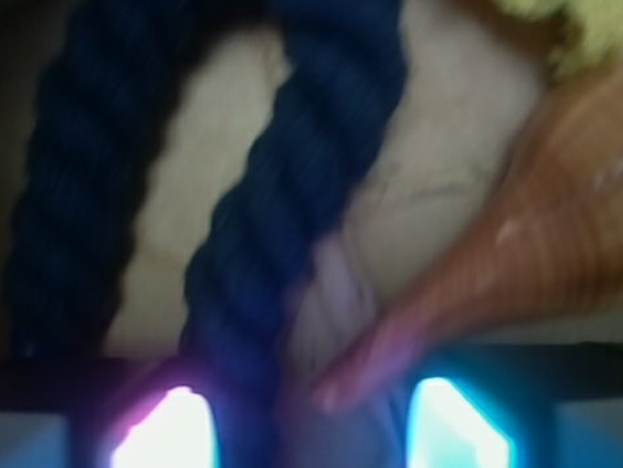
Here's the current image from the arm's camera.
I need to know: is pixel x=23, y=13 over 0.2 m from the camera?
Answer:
no
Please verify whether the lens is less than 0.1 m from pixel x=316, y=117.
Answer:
yes
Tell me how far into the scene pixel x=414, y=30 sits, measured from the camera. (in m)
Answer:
0.080
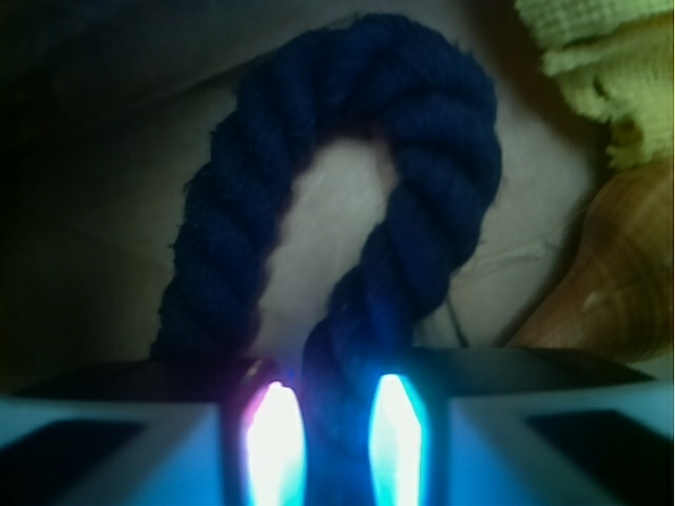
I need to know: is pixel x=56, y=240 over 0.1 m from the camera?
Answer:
no
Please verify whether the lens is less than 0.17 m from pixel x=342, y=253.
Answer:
yes
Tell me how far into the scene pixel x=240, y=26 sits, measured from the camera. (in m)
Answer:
0.071
